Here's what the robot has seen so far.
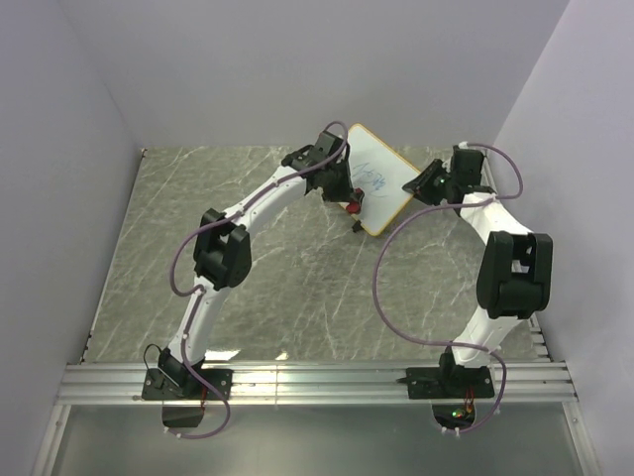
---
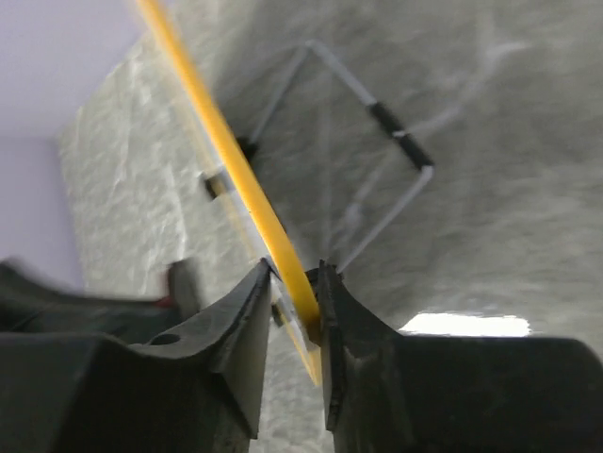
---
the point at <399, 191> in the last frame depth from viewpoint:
25.7 cm
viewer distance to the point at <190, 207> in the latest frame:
44.6 cm
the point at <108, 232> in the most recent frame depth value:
64.1 cm
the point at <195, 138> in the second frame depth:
41.7 cm
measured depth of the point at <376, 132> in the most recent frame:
26.2 cm
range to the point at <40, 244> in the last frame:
76.6 cm
